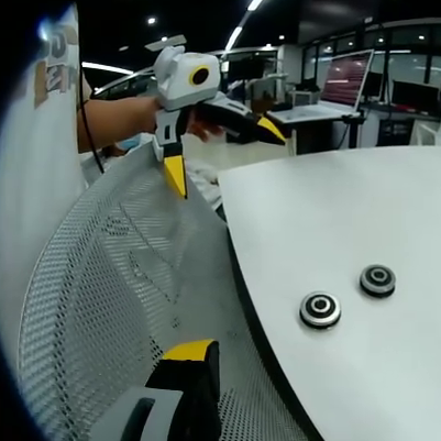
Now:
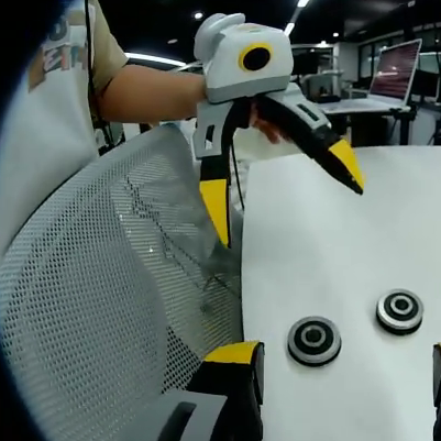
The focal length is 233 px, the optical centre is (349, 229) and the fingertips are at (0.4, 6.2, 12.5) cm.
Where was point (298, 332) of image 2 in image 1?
[308, 303]
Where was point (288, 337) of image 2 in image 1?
[300, 308]
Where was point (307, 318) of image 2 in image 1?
[313, 292]
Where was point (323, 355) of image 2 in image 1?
[329, 318]
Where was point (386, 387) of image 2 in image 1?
[380, 336]
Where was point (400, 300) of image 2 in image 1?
[377, 272]
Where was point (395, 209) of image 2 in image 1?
[356, 204]
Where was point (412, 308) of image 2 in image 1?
[387, 277]
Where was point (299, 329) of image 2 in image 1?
[309, 301]
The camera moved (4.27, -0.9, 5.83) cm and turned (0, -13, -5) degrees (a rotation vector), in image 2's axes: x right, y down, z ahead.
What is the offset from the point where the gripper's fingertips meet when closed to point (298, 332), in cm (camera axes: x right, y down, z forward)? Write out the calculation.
In image 1: (308, 303)
Lens distortion: noticeable, but triangulation still works here
Corrected for the turn = (308, 303) rotated by (0, 13, 5) degrees = (355, 300)
Disparity in x = 355 − 298 = 57 px
Pixels from centre = 355 − 349 = 6 px
Depth = (focal length × move right − pixels from centre × move ahead) ÷ disparity = (233 × 4.27 − 6 × 5.83) ÷ 57 = (994.91 − 34.98) ÷ 57 = 959.93 ÷ 57 = 16.8 cm
Right of the camera ≈ -4.0 cm
Down from the camera ≈ 8.1 cm
From the fingertips = (right, down, depth) − fingertips = (-4.0, 8.1, 16.8) − (0.4, 6.2, 12.5) = (-4.4, 1.9, 4.3) cm
Between the fingers? no
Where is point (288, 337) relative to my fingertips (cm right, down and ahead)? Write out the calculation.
In image 1: (300, 308)
Lens distortion: noticeable, but triangulation still works here
Corrected for the turn = (300, 308) rotated by (0, 13, 5) degrees = (347, 304)
Disparity in x = 347 − 288 = 59 px
Pixels from centre = 347 − 349 = -2 px
Depth = (focal length × move right − pixels from centre × move ahead) ÷ disparity = (233 × 4.27 − (-2) × 5.83) ÷ 59 = (994.91 − (-11.66)) ÷ 59 = 1006.57 ÷ 59 = 17.1 cm
Right of the camera ≈ -4.9 cm
Down from the camera ≈ 8.7 cm
From the fingertips = (right, down, depth) − fingertips = (-4.9, 8.7, 17.1) − (0.4, 6.2, 12.5) = (-5.3, 2.5, 4.6) cm
Between the fingers? no
